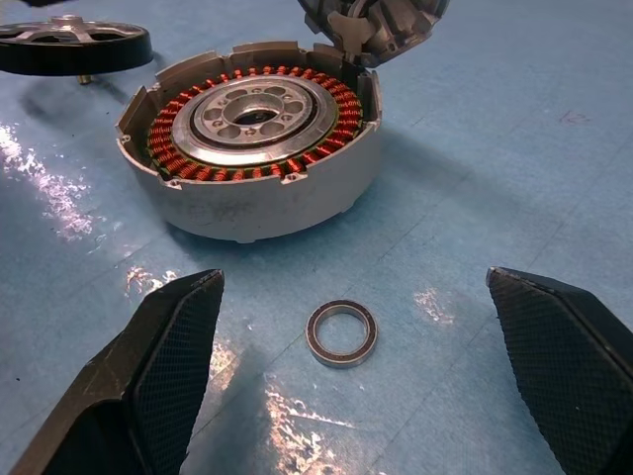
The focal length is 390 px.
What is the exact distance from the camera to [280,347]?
0.115 m

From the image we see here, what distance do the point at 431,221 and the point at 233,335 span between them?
3.12 inches

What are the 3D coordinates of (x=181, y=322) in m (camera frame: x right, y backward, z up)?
(-0.025, -0.075, -0.016)

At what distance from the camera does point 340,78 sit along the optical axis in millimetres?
163

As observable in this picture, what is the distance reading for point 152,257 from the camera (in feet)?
0.464

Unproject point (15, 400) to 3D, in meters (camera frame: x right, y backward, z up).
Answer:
(-0.085, -0.111, -0.046)

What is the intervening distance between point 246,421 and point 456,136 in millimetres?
142

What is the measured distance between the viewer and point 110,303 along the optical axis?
130mm

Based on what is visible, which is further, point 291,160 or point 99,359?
point 291,160

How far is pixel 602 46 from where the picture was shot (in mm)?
211

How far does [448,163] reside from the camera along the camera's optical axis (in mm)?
160

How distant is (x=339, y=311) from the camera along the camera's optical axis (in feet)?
0.395

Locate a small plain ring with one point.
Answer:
(341, 333)

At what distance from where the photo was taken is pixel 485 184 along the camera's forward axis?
15.1cm

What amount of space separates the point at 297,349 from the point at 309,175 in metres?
0.051

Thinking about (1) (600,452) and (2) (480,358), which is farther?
(2) (480,358)

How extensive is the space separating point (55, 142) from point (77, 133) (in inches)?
0.44

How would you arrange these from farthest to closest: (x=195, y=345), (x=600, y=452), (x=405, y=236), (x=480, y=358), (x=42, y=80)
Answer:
(x=42, y=80)
(x=405, y=236)
(x=480, y=358)
(x=195, y=345)
(x=600, y=452)
